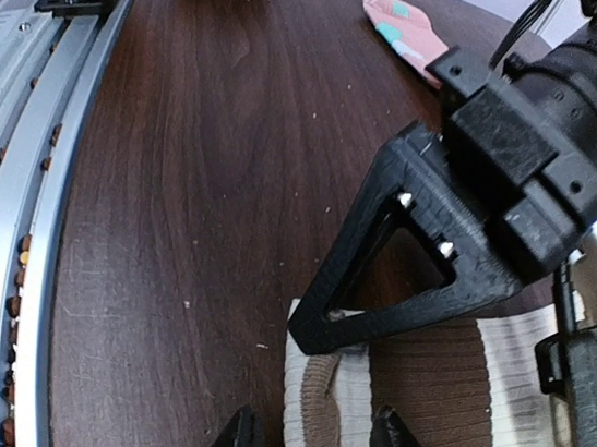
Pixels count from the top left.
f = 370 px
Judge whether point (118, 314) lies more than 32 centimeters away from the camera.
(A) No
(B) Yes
(A)
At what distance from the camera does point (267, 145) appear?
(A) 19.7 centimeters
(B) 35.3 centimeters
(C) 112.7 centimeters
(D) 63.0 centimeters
(A)
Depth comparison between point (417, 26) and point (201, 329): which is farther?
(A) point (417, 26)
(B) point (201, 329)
(A)
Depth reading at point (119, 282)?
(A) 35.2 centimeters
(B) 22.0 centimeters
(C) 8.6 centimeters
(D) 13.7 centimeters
(D)
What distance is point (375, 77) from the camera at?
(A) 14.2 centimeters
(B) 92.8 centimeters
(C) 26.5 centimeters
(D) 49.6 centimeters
(C)
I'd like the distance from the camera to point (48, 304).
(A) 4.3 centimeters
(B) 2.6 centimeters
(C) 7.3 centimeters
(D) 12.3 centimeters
(D)
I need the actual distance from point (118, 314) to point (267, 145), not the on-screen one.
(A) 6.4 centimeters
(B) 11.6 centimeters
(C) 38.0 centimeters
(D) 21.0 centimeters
(B)
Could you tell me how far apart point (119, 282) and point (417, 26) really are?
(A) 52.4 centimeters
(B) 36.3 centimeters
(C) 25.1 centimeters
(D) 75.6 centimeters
(B)
